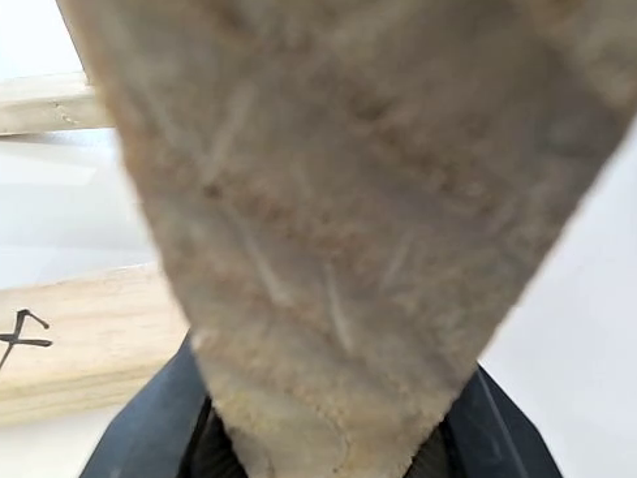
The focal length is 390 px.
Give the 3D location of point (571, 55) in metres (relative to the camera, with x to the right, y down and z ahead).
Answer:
(0.026, -0.019, 0.041)

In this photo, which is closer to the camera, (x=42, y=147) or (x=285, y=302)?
(x=285, y=302)

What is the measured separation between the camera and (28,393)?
0.121 meters

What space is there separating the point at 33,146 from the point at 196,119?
28.8 cm

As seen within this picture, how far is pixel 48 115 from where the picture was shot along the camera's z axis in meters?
0.254

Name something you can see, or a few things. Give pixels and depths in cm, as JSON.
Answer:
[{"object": "cross", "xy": [16, 339], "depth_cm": 12.8}]

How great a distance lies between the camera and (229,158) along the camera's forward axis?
0.046 metres

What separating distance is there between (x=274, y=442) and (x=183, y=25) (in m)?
0.060

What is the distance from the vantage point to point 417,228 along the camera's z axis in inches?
1.93

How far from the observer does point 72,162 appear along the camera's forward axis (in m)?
0.259

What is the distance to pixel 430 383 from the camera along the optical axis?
57 mm

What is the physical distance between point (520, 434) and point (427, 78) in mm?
56

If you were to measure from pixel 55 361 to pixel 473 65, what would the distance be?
5.46 inches

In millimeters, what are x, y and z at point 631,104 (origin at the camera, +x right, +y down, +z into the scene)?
(34, -14, 43)

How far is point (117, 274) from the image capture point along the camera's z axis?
0.486ft

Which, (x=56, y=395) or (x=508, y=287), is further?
(x=56, y=395)

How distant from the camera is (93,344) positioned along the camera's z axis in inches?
5.03

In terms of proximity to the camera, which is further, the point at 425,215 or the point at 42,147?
the point at 42,147
